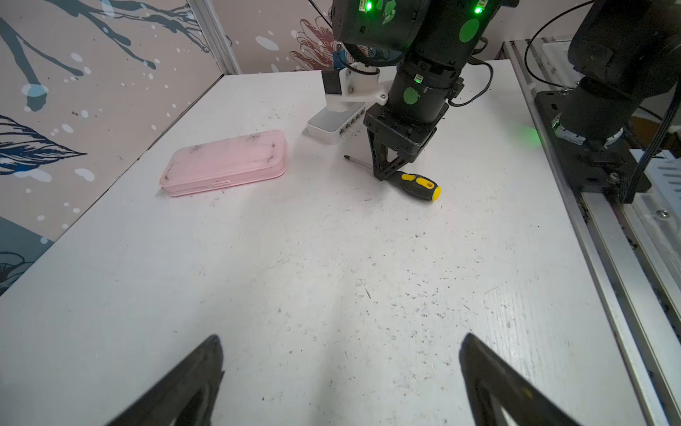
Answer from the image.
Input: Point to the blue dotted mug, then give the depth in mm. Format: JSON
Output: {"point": null, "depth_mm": null}
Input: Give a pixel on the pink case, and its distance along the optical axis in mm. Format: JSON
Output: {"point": [224, 162], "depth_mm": 378}
